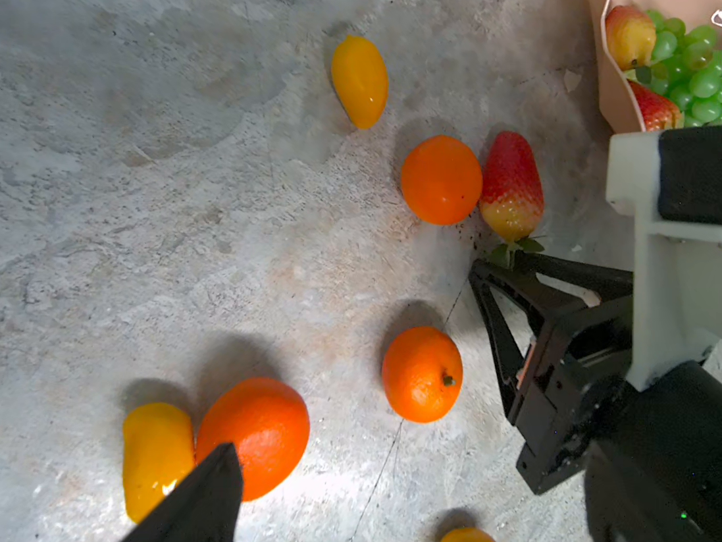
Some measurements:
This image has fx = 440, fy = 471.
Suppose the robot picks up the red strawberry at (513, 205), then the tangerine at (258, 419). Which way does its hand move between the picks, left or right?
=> Left.
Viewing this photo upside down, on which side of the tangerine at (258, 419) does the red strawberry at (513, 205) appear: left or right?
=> Left.
